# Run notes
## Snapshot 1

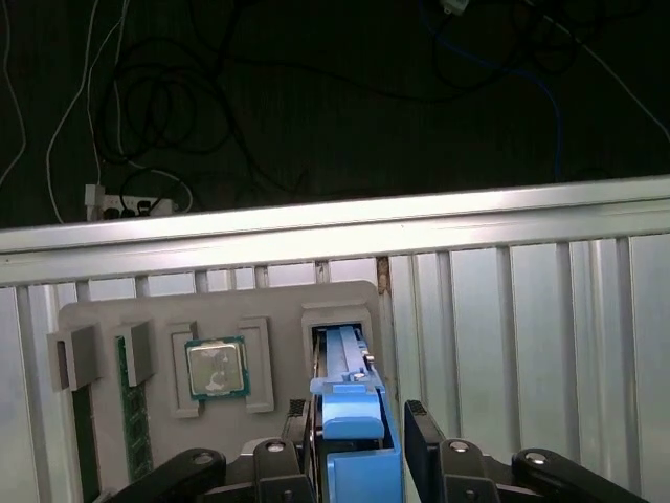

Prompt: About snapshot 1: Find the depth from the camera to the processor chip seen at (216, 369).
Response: 25.3cm

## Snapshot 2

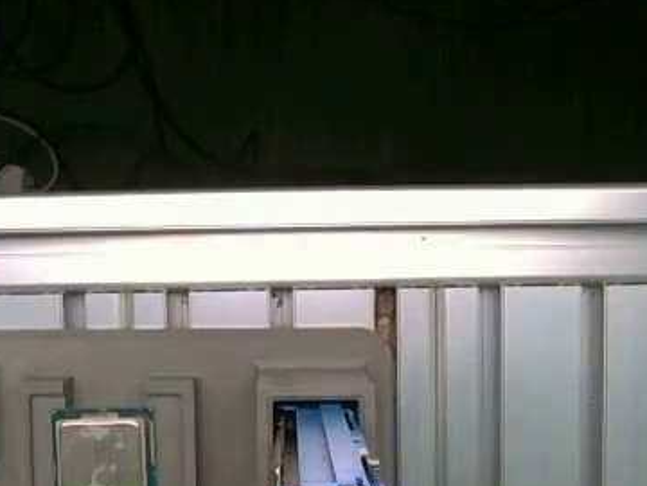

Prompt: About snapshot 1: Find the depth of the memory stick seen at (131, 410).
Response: 24.8cm

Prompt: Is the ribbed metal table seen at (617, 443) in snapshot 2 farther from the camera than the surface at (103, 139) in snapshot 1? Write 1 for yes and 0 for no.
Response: 0

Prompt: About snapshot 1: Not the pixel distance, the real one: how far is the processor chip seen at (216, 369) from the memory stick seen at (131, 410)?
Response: 5.6cm

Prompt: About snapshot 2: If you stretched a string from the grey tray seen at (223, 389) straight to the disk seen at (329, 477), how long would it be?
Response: 11.3cm

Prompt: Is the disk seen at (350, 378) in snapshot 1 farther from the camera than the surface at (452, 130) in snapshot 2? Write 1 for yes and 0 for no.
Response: 0

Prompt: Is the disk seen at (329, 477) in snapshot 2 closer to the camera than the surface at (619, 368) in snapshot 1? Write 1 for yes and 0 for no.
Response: 1

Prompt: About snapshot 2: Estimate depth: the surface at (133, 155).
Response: 109.9cm

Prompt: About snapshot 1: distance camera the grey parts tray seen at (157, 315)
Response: 26.2cm

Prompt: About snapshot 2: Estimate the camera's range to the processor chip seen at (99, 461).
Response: 24.9cm

